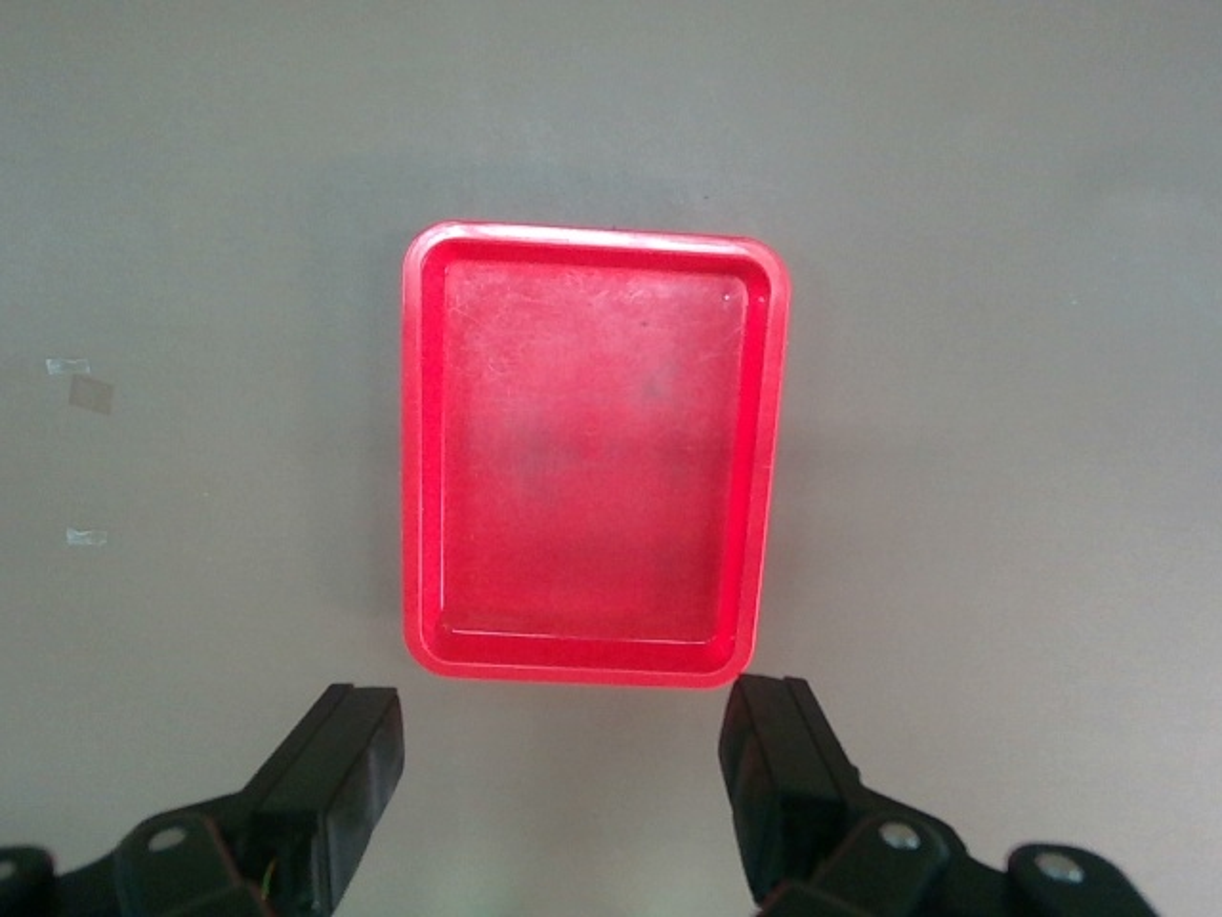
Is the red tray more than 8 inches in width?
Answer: Yes.
